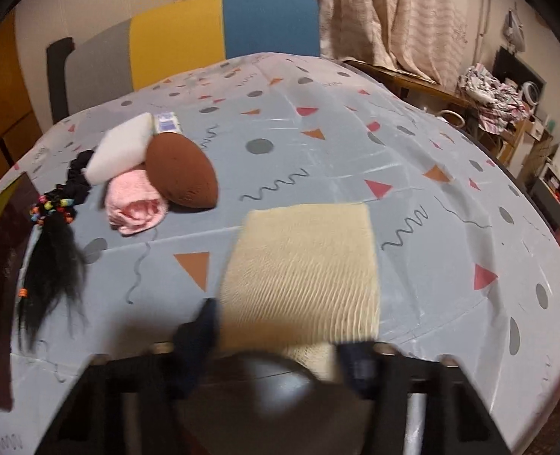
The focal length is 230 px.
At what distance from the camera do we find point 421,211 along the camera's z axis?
0.177m

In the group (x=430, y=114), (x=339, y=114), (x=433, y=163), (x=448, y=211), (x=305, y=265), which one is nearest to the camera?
(x=305, y=265)

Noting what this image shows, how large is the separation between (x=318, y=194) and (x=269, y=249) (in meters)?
0.079

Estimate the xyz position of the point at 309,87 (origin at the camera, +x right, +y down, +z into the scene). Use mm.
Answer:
(51, -234, 332)

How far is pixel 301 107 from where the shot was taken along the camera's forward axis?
1.028ft

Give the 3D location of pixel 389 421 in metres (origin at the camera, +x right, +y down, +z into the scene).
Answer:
(0.030, 0.050, 0.040)

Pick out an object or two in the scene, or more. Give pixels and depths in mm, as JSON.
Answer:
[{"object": "cluttered wooden desk", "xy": [437, 90], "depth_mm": 659}, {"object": "cream ribbed sponge", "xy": [304, 266], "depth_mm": 118}, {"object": "white sponge", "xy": [120, 155], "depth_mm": 144}, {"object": "patterned light-blue cloth", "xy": [349, 149], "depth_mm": 237}]

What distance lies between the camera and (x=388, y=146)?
0.814 ft

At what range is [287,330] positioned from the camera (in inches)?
3.71

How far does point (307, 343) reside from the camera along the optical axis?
9.0 cm

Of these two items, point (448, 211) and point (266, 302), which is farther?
point (448, 211)

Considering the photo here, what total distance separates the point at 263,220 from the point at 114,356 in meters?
0.130

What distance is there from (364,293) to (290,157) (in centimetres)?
16.6

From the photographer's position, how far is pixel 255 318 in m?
0.100

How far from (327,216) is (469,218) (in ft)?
0.539

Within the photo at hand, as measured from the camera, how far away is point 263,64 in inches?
17.57

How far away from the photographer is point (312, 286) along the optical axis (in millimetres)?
107

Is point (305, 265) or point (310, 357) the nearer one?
point (310, 357)
